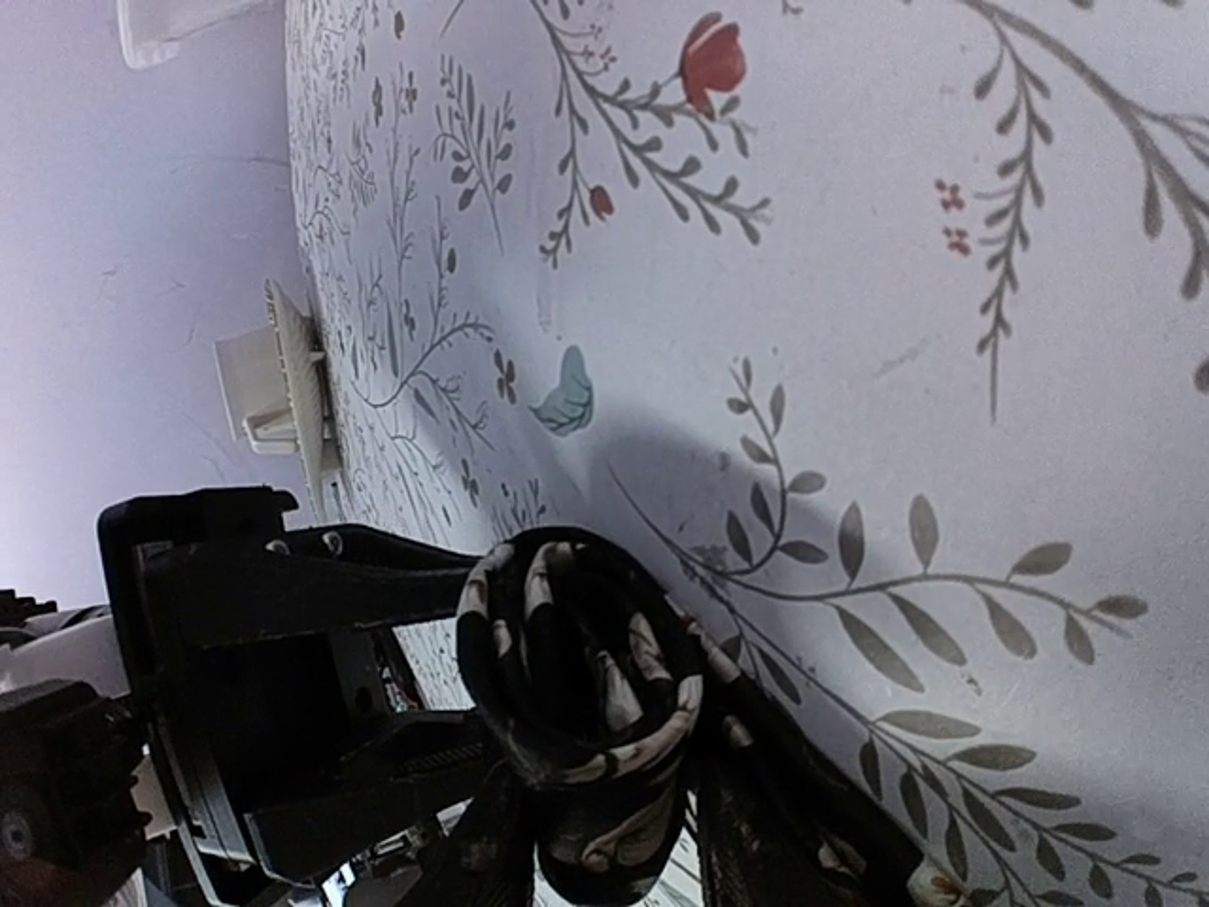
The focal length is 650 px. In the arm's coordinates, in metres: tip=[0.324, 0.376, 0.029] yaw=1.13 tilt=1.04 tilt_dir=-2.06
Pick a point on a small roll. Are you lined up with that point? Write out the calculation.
Small roll: at (577, 683)
Where the gripper would land if lowered vertically: (616, 778)
Error right in the image ~ -0.009 m
Error up in the image ~ 0.015 m
Image right, in the arm's axes = (cos(yaw), sin(yaw)) = (cos(1.13), sin(1.13)) = (0.427, 0.904)
Image up, in the arm's axes = (-sin(yaw), cos(yaw)) = (-0.904, 0.427)
Move = error right * image right + error up * image up = -0.009 * (0.427, 0.904) + 0.015 * (-0.904, 0.427) = (-0.017, -0.002) m
Target = tip + move = (0.324, 0.376) + (-0.017, -0.002) = (0.307, 0.374) m
Distance to move = sqrt((-0.017)**2 + (-0.002)**2) = 0.017 m
Lined up (within 0.02 m)? 0.017 < 0.02, so yes
